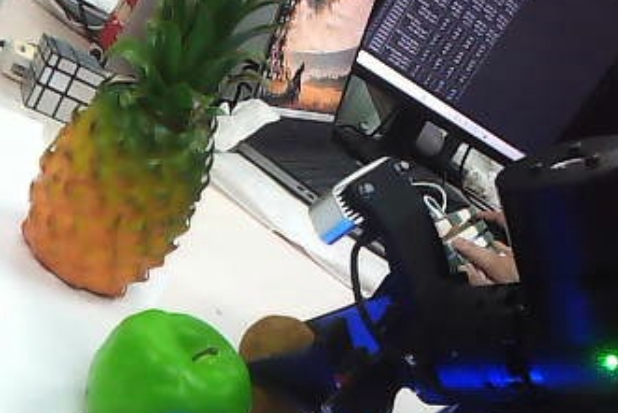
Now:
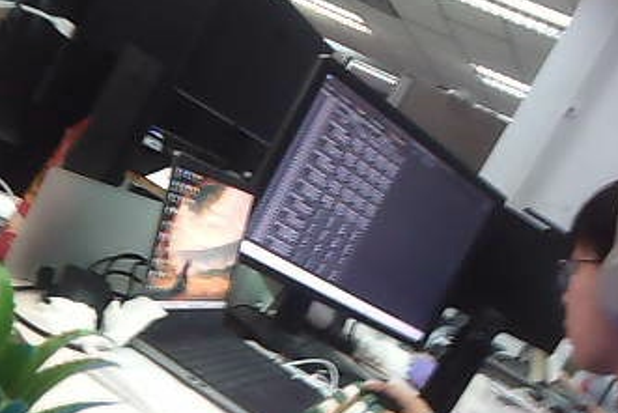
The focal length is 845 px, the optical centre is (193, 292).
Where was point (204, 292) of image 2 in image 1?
[315, 102]
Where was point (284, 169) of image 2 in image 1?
out of view
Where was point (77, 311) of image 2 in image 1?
hidden
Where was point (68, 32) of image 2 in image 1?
out of view
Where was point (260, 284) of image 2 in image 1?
[368, 104]
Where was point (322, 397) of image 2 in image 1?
[433, 218]
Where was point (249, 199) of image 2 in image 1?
[371, 1]
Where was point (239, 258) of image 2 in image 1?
[354, 69]
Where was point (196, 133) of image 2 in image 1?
out of view
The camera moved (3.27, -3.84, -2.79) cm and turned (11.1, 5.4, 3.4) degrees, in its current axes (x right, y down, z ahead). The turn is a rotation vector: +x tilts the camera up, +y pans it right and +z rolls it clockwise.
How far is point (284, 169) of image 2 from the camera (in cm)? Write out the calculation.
Match in image 1: out of view, so can't triangulate
Estimated depth: about 142.4 cm
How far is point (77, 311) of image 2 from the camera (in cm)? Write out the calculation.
Match in image 1: hidden, so can't triangulate
Estimated depth: about 102.9 cm
